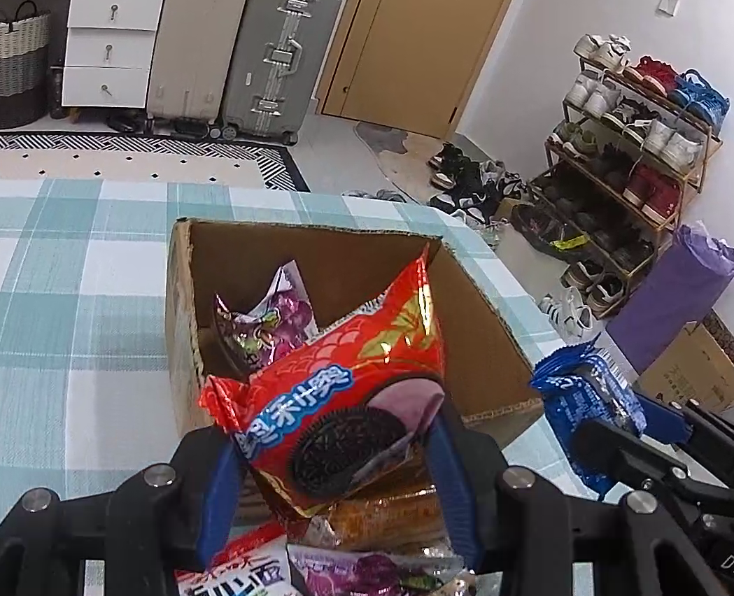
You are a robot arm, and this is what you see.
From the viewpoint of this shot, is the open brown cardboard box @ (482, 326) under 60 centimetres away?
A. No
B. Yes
B

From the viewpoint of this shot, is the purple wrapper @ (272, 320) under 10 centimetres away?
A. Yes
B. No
B

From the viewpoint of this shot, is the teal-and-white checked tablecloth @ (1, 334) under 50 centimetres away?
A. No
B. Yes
B

